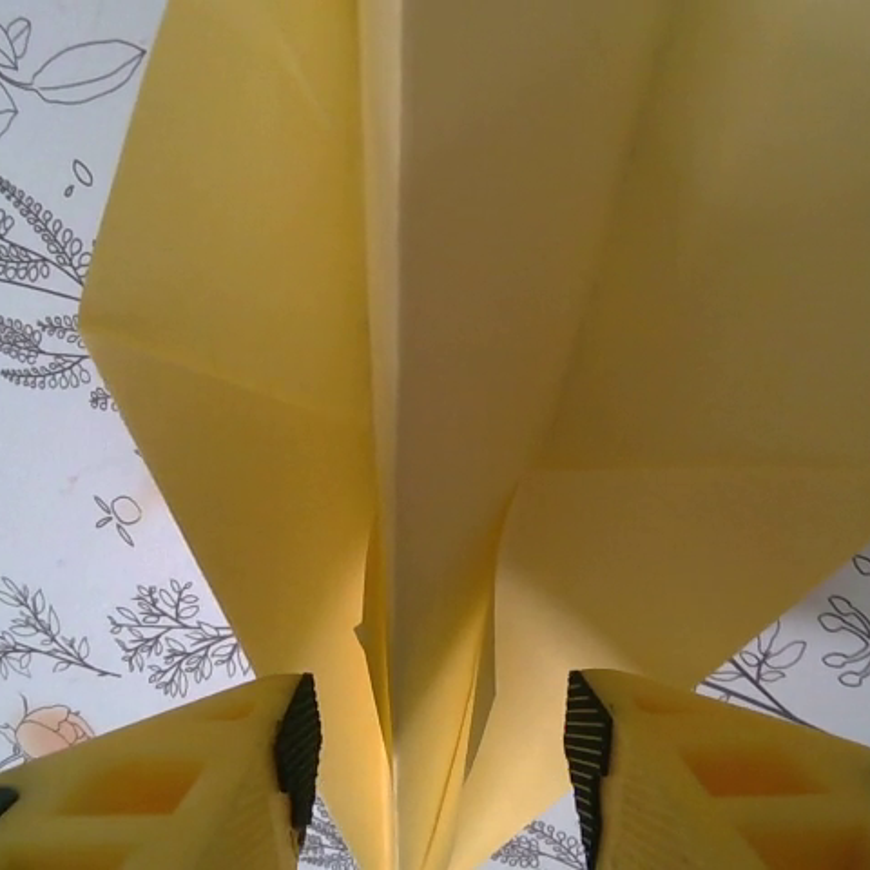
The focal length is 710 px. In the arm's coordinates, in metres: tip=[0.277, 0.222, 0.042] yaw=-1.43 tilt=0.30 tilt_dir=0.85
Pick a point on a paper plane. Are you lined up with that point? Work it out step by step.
Paper plane: at (666, 327)
Going straight down, the gripper lands at: (461, 649)
Offset right in the image: about 0.029 m
Offset up in the image: about 0.047 m
Image right, in the arm's axes = (cos(yaw), sin(yaw)) = (cos(-1.43), sin(-1.43)) = (0.140, -0.990)
Image up, in the arm's axes = (-sin(yaw), cos(yaw)) = (0.990, 0.140)
Move = offset right * image right + offset up * image up = 0.029 * (0.140, -0.990) + 0.047 * (0.990, 0.140) = (0.051, -0.022) m
New position = tip + move = (0.277, 0.222) + (0.051, -0.022) = (0.328, 0.200) m
Distance to move = sqrt(0.051^2 + (-0.022)^2) = 0.056 m
Lined up (within 0.02 m)? 0.056 >= 0.02, so no
